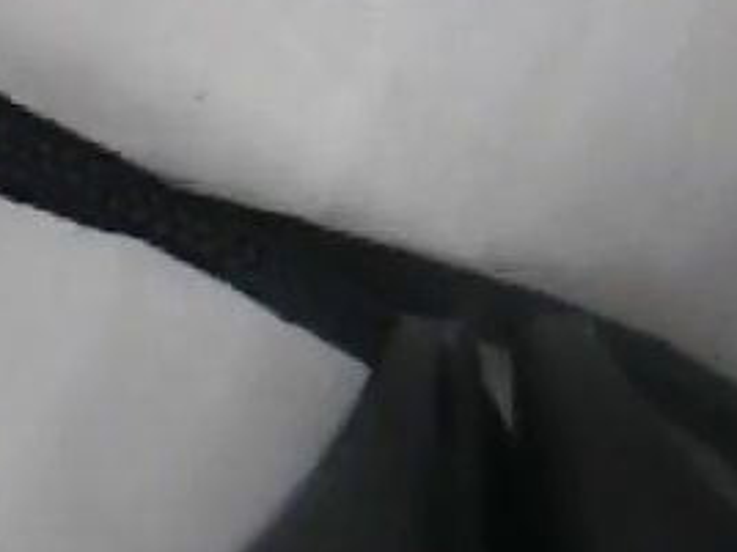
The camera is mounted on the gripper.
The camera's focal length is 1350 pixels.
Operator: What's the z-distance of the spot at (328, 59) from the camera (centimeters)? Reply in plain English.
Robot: 13.5 cm, roughly.
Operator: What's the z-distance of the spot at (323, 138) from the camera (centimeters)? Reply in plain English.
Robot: 13.6 cm, roughly.
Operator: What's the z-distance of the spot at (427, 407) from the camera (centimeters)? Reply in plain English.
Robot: 9.9 cm, roughly.
